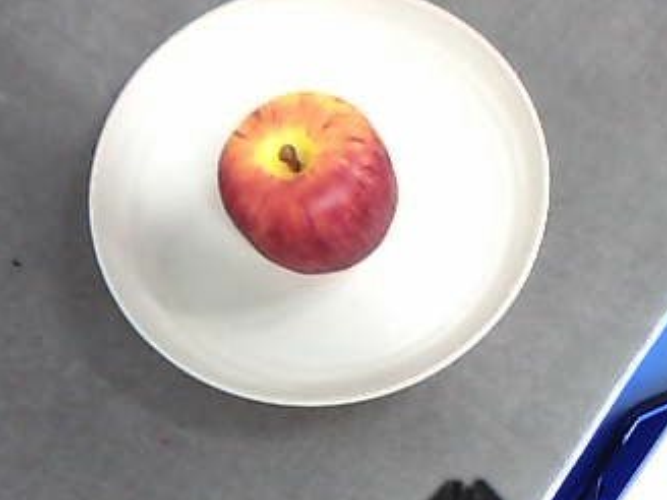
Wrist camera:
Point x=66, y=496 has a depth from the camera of 40.3 cm.
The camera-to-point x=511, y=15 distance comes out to 45.3 cm.
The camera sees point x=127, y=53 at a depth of 47.4 cm.
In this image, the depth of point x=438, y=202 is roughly 41.6 cm.
